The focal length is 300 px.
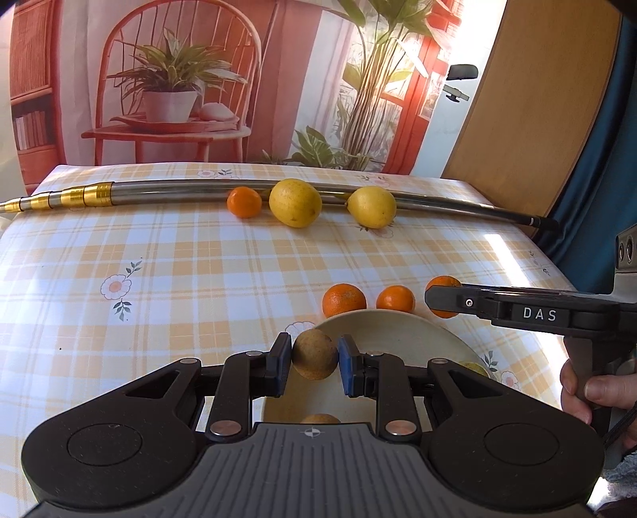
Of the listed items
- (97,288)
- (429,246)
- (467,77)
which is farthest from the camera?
(467,77)

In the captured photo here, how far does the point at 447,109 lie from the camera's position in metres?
0.903

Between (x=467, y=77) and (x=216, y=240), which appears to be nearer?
(x=216, y=240)

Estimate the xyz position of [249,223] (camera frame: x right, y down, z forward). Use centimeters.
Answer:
(-7.2, -5.2, 33.5)

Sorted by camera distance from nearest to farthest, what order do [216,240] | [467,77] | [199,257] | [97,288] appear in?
[97,288]
[199,257]
[216,240]
[467,77]

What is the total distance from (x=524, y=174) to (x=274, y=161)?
0.670 meters

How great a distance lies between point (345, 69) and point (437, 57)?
272 mm

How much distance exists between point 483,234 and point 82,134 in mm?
950

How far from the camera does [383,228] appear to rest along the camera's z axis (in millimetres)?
394

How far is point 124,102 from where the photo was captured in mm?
537

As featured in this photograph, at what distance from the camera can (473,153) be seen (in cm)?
64.5

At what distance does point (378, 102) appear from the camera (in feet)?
2.263

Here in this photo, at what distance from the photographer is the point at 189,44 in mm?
491

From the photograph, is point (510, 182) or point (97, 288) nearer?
point (97, 288)

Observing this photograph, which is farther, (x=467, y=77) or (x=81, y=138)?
(x=467, y=77)

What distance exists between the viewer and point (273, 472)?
4.7 cm

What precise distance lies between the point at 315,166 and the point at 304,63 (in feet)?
0.958

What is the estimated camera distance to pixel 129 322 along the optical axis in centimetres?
20.7

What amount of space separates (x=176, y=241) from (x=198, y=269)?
5.0cm

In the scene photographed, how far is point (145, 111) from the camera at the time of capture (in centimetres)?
57.4

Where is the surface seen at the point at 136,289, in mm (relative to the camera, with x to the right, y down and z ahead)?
(-156, 18, 232)

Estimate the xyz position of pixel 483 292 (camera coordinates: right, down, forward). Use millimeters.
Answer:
(109, 15, 169)

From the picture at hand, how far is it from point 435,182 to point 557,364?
1.507 feet
